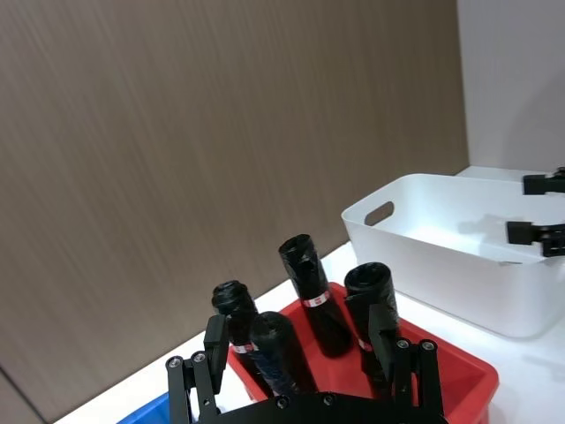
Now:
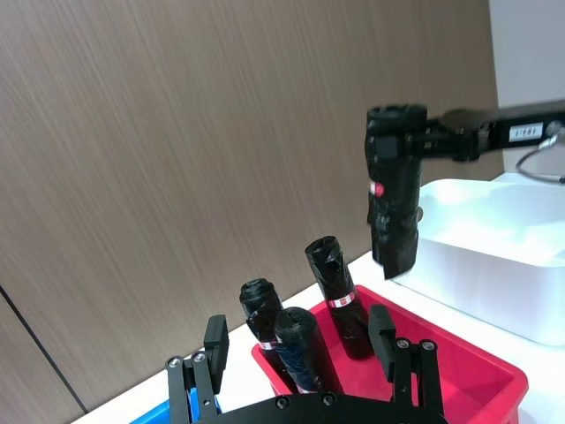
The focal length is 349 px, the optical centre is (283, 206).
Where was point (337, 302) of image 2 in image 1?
[312, 302]
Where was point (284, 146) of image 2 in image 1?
[255, 140]
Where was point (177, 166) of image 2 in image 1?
[141, 162]
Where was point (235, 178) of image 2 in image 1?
[204, 174]
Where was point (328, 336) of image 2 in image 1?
[303, 335]
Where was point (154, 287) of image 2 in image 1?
[119, 290]
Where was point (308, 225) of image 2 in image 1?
[280, 221]
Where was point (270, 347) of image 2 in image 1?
[245, 351]
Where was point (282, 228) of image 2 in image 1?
[253, 224]
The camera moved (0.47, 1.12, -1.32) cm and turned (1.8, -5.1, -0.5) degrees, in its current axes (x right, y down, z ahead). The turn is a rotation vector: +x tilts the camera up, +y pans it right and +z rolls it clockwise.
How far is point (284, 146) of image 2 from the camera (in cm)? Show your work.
Same point in image 1: (255, 140)
Lens distortion: small
With the camera's turn undone = (255, 140) rotated by (-1.8, 5.1, 0.5) degrees = (287, 151)
Parallax in y = 151 − 146 = 5 px, too small to triangulate
Depth by eye ≈ 58.4 cm
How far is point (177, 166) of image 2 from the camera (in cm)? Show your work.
Same point in image 1: (141, 162)
Lens distortion: small
With the camera's turn undone = (141, 162) rotated by (-1.8, 5.1, 0.5) degrees = (177, 173)
Parallax in y = 173 − 166 = 7 px, too small to triangulate
Depth by eye ≈ 51.4 cm
